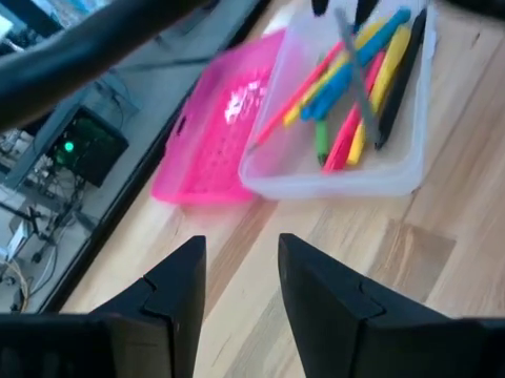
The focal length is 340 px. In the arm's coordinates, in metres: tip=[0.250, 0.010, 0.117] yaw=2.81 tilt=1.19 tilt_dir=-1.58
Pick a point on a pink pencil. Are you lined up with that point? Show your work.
Pink pencil: pixel (338, 48)
Going straight down, the gripper lands at: (377, 352)
Offset right in the image ≈ 0.053 m, after correcting for the viewing angle (in raw pixels, the point is left of the landing spot)
Offset up in the image ≈ 0.256 m
Image right, in the arm's axes = (cos(yaw), sin(yaw)) = (cos(2.81), sin(2.81)) = (-0.946, 0.326)
Image up, in the arm's axes = (-sin(yaw), cos(yaw)) = (-0.326, -0.946)
Move = offset right × image right + offset up × image up = 0.053 × (-0.946, 0.326) + 0.256 × (-0.326, -0.946) = (-0.134, -0.225) m
Goal = tip + move = (0.250, 0.010) + (-0.134, -0.225) = (0.116, -0.215) m
Distance to move = √((-0.134)² + (-0.225)²) = 0.262 m
Lined up (within 0.02 m)? 0.262 ≥ 0.02, so no
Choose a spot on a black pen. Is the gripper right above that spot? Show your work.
Black pen: pixel (394, 99)
Going straight down, the gripper lands at: (377, 352)
Offset right in the image ≈ 0.070 m
Offset up in the image ≈ 0.166 m
Image right, in the arm's axes = (cos(yaw), sin(yaw)) = (cos(2.81), sin(2.81)) = (-0.946, 0.326)
Image up, in the arm's axes = (-sin(yaw), cos(yaw)) = (-0.326, -0.946)
Move = offset right × image right + offset up × image up = 0.070 × (-0.946, 0.326) + 0.166 × (-0.326, -0.946) = (-0.120, -0.134) m
Goal = tip + move = (0.250, 0.010) + (-0.120, -0.134) = (0.130, -0.124) m
Distance to move = √((-0.120)² + (-0.134)²) = 0.180 m
Lined up (within 0.02 m)? 0.180 ≥ 0.02, so no
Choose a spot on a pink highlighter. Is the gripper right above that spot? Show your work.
Pink highlighter: pixel (335, 163)
Going straight down, the gripper lands at: (377, 352)
Offset right in the image ≈ 0.014 m, after correcting for the viewing angle (in raw pixels, the point is left of the landing spot)
Offset up in the image ≈ 0.129 m
Image right, in the arm's axes = (cos(yaw), sin(yaw)) = (cos(2.81), sin(2.81)) = (-0.946, 0.326)
Image up, in the arm's axes = (-sin(yaw), cos(yaw)) = (-0.326, -0.946)
Move = offset right × image right + offset up × image up = 0.014 × (-0.946, 0.326) + 0.129 × (-0.326, -0.946) = (-0.055, -0.117) m
Goal = tip + move = (0.250, 0.010) + (-0.055, -0.117) = (0.195, -0.107) m
Distance to move = √((-0.055)² + (-0.117)²) = 0.129 m
Lined up (within 0.02 m)? 0.129 ≥ 0.02, so no
